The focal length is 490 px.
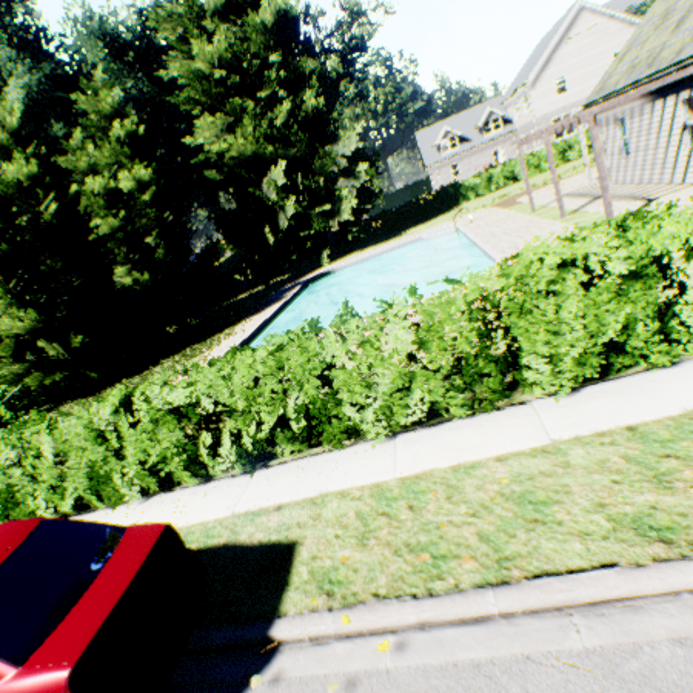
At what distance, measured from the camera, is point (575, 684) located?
3028 millimetres

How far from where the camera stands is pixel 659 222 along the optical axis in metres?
6.42

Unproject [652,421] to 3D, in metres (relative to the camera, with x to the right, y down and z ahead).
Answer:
(3.07, 0.79, 5.26)

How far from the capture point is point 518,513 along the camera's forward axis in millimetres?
4539

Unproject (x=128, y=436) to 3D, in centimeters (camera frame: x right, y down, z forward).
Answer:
(-340, 141, 727)

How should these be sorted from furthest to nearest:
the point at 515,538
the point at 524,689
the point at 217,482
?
1. the point at 217,482
2. the point at 515,538
3. the point at 524,689

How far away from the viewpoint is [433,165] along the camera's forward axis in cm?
6296

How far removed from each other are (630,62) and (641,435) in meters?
19.9

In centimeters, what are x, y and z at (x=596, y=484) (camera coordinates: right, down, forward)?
(225, 127, 459)

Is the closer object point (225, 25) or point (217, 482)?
point (217, 482)

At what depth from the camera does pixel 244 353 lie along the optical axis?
767cm

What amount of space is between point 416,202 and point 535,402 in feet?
137

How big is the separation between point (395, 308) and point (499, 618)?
383 cm

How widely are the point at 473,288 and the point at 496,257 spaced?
1080 centimetres

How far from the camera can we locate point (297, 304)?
29.3 metres

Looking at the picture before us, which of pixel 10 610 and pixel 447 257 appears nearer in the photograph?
pixel 10 610

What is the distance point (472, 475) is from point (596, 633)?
2.14 meters

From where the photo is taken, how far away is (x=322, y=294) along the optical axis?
34359 millimetres

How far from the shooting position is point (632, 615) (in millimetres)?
3379

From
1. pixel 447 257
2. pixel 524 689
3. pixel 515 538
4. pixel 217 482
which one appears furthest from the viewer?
pixel 447 257

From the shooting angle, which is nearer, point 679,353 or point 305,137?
point 679,353

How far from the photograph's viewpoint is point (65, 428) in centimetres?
747

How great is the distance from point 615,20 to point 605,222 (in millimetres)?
54356
